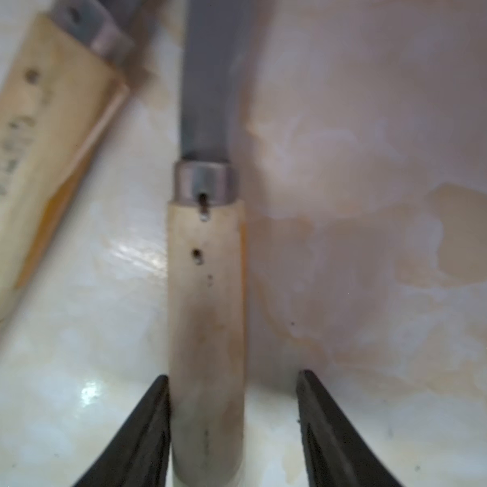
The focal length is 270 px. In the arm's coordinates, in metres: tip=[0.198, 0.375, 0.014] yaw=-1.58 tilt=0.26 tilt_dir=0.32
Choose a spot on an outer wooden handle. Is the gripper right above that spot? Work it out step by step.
Outer wooden handle: at (8, 203)
Going straight down, the gripper lands at: (238, 391)
Error right in the image ≈ -0.060 m
Error up in the image ≈ 0.062 m
Image right, in the arm's axes = (cos(yaw), sin(yaw)) = (cos(-1.58), sin(-1.58)) = (-0.009, -1.000)
Image up, in the arm's axes = (-sin(yaw), cos(yaw)) = (1.000, -0.009)
Move = error right · image right + error up · image up = -0.060 · (-0.009, -1.000) + 0.062 · (1.000, -0.009) = (0.063, 0.059) m
Target = tip + move = (0.198, 0.375) + (0.063, 0.059) = (0.261, 0.434) m
Length of the move = √(0.063² + 0.059²) = 0.086 m
Lined up (within 0.02 m)? 0.086 ≥ 0.02, so no
